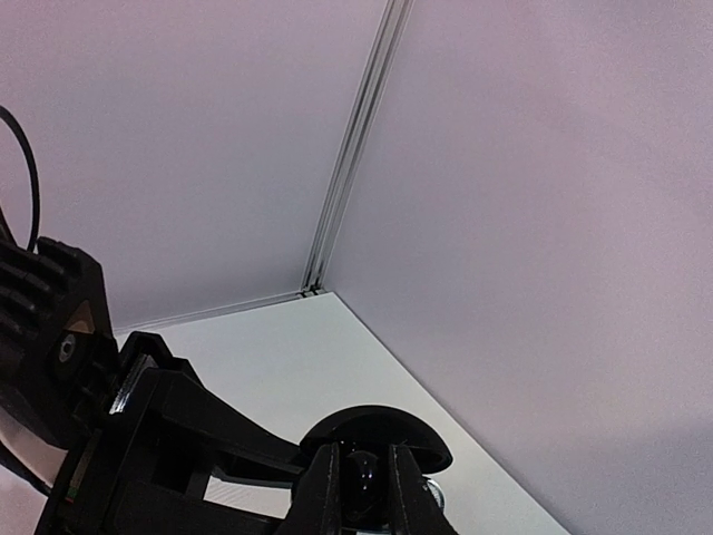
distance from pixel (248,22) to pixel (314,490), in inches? approximately 22.4 inches
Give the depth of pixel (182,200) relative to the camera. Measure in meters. approximately 0.556 meters
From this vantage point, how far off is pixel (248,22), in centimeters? approximately 45.2 centimeters
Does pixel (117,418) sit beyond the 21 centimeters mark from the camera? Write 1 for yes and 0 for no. 0
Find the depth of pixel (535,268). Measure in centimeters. approximately 47.5 centimeters
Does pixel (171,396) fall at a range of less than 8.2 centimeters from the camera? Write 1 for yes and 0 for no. 0
